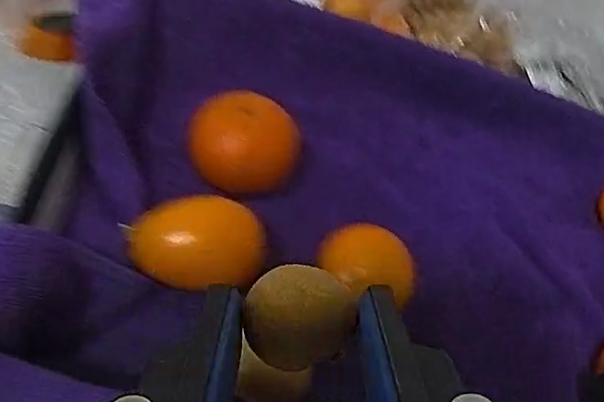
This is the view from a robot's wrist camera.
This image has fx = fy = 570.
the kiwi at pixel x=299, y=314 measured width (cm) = 2.3
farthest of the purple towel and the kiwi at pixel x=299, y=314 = purple towel
